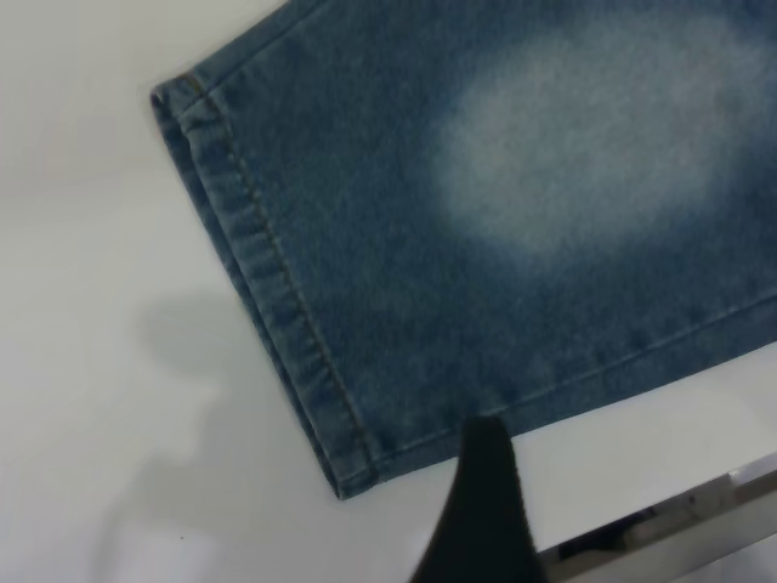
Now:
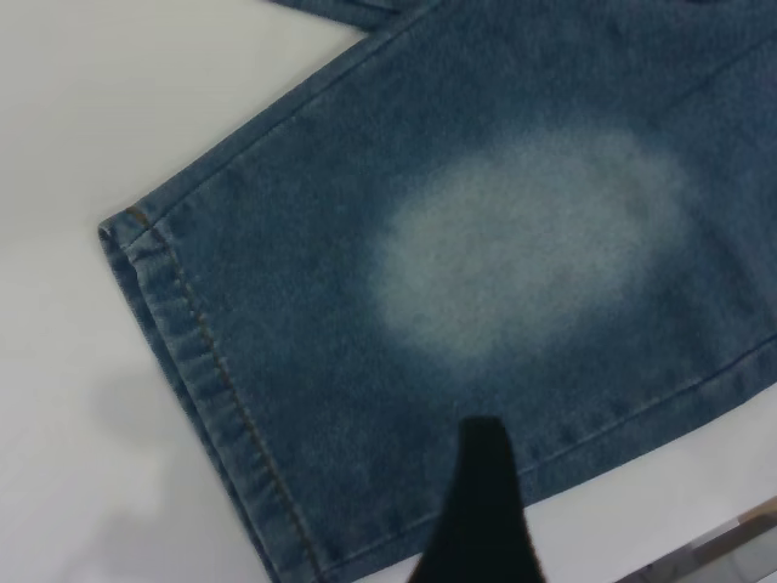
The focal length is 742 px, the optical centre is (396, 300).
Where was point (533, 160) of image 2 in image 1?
[617, 41]
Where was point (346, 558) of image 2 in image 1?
[398, 449]
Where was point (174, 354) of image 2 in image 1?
[227, 231]
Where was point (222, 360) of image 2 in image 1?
[276, 240]
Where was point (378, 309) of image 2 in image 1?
[440, 196]
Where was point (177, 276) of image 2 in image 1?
[231, 150]
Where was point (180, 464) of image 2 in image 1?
[232, 346]
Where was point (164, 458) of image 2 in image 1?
[216, 338]
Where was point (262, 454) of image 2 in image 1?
[315, 341]
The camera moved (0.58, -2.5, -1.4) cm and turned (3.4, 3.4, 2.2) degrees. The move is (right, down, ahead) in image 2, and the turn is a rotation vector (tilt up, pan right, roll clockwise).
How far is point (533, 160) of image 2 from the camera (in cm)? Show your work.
Same point in image 1: (617, 41)
Lens distortion: small
Without the rotation = (617, 41) rotated by (-3.4, -3.4, -2.2) degrees = (557, 86)
Disparity in y = 86 - 160 = -74 px
Pixels from centre = 86 - 300 = -214 px
Depth = (focal length * move down - pixels from centre * move ahead) / disparity = (742 * (-2.5) - (-214) * (-1.4)) / (-74) = (-1855 - 299.6) / (-74) = -2154.6 / (-74) = 29.1 cm
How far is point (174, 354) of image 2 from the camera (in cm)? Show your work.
Same point in image 1: (227, 231)
Lens distortion: small
Without the rotation = (227, 231) rotated by (-3.4, -3.4, -2.2) degrees = (179, 282)
Disparity in y = 282 - 354 = -72 px
Pixels from centre = 282 - 300 = -18 px
Depth = (focal length * move down - pixels from centre * move ahead) / disparity = (742 * (-2.5) - (-18) * (-1.4)) / (-72) = (-1855 - 25.2) / (-72) = -1880.2 / (-72) = 26.1 cm
